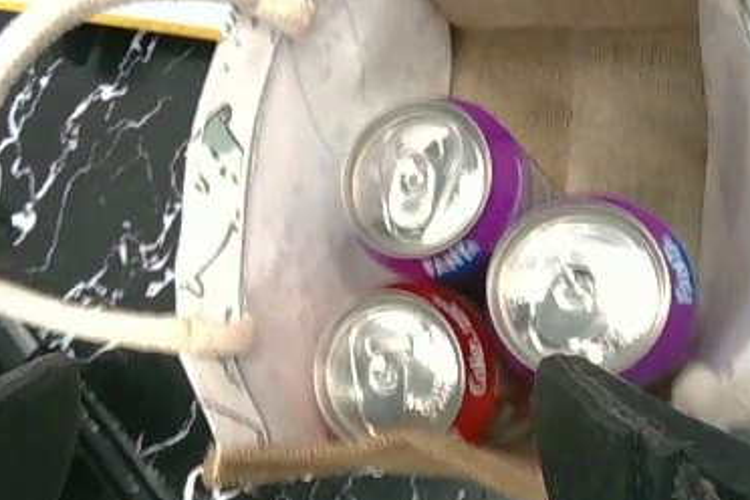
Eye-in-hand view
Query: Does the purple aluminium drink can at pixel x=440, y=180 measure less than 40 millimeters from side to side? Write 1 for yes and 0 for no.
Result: 0
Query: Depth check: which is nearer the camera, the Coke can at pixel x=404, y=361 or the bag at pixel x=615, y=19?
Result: the Coke can
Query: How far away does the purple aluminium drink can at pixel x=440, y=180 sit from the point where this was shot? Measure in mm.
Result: 262 millimeters
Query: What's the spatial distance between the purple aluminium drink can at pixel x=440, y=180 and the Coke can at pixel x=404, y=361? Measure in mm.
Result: 61 millimeters
